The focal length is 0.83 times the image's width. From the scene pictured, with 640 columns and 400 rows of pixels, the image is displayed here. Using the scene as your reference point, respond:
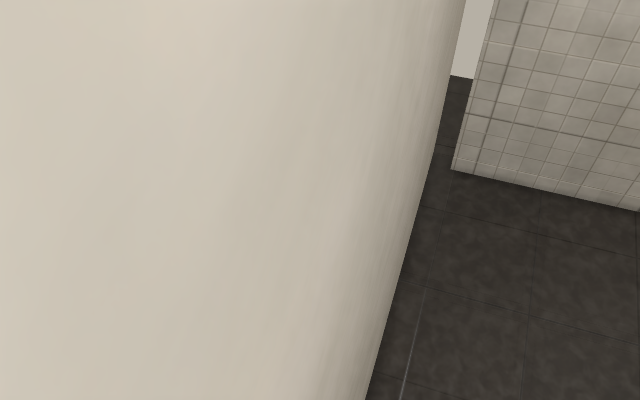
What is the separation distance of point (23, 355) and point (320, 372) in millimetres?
410

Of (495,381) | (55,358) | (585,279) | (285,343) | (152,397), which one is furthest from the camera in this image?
(585,279)

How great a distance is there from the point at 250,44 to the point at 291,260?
0.451 feet

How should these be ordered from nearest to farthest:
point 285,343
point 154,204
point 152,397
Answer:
point 154,204, point 152,397, point 285,343

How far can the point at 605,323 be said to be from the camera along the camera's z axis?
1694 mm

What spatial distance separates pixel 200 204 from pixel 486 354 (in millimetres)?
1656

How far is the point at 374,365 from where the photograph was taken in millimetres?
1627

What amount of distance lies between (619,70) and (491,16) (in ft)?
1.333

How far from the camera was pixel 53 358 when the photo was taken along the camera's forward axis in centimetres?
10.3

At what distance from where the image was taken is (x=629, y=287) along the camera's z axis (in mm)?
1770

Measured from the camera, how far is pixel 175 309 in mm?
151

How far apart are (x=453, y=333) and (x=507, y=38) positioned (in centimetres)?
92.0

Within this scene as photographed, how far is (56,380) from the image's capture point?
106 mm

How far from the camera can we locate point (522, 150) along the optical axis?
1909 mm

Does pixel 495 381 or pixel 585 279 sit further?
pixel 585 279

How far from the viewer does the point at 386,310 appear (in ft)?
4.950

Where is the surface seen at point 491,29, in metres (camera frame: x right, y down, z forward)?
(0.511, -0.508, 1.592)

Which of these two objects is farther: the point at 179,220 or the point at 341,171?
the point at 341,171

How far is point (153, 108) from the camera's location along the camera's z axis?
0.379 ft

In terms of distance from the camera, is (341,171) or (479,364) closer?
(341,171)

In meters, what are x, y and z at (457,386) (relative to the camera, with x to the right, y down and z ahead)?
(0.408, 0.553, 1.583)

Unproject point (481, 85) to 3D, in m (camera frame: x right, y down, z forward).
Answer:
(0.531, -0.376, 1.754)

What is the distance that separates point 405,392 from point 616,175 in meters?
1.057
